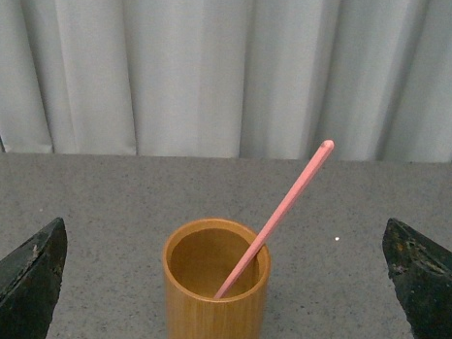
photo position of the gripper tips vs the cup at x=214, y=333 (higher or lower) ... higher
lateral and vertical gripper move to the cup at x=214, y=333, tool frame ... right by 1.2 cm; down by 18.7 cm
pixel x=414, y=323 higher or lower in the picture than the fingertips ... lower
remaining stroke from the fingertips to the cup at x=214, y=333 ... 9.4 cm
